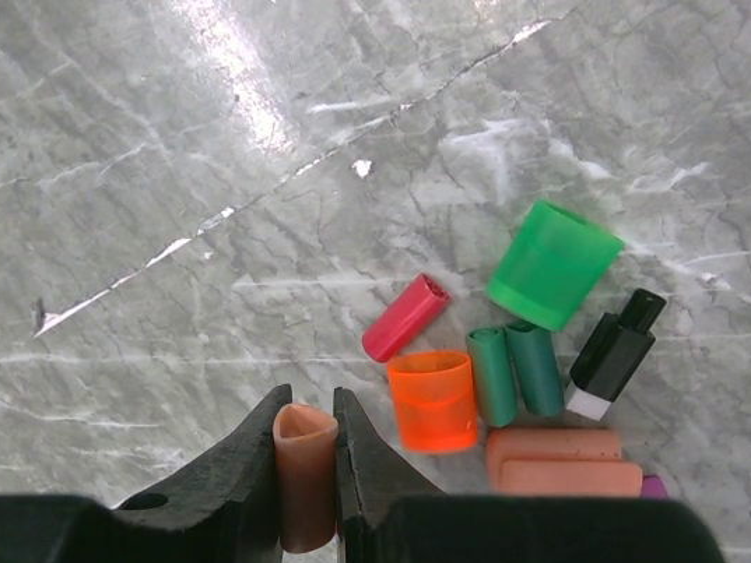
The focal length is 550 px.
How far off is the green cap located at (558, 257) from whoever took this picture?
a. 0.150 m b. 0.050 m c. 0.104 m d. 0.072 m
a
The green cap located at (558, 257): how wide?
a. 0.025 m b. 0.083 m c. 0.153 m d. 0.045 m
a
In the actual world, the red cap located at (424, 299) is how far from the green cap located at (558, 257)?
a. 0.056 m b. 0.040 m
b
